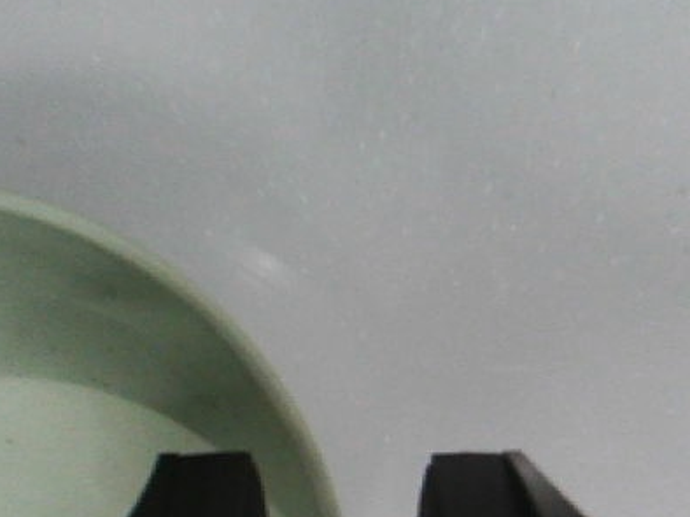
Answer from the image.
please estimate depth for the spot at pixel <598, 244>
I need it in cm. 18
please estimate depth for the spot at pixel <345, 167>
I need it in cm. 18
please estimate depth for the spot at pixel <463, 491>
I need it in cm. 10
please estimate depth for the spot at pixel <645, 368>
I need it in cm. 18
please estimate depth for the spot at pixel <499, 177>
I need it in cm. 18
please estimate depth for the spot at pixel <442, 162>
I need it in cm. 18
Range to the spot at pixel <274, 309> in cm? 18
